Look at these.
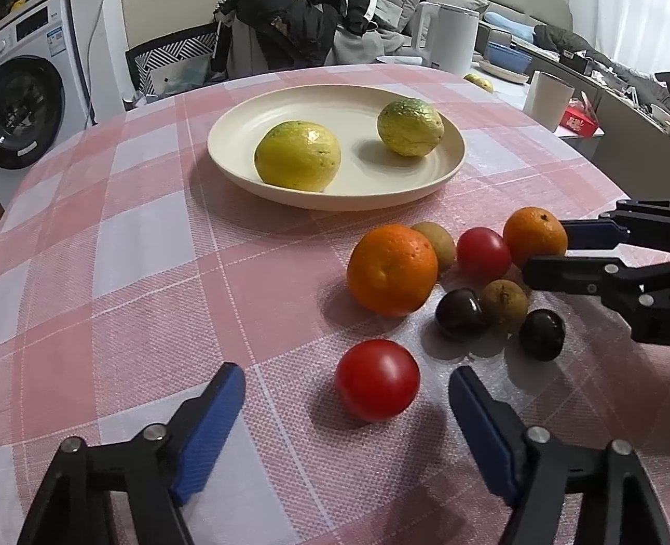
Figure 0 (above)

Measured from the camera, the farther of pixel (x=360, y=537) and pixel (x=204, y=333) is pixel (x=204, y=333).
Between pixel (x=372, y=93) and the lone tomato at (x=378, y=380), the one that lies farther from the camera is pixel (x=372, y=93).
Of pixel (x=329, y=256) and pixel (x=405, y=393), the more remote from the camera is pixel (x=329, y=256).
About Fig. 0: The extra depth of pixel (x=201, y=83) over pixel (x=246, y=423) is 124.5 centimeters.
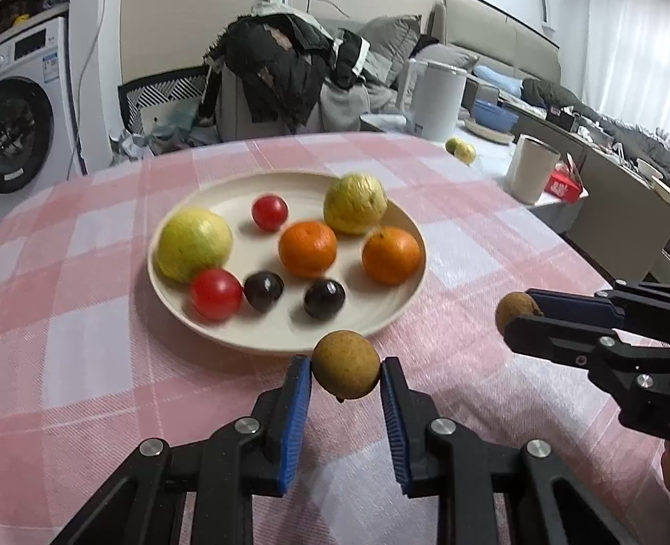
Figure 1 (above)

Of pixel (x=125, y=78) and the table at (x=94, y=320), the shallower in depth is the table at (x=94, y=320).
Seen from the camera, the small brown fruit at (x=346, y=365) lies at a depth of 11.3 centimeters.
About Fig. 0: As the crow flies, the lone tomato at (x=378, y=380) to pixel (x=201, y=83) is 178.0 centimeters.
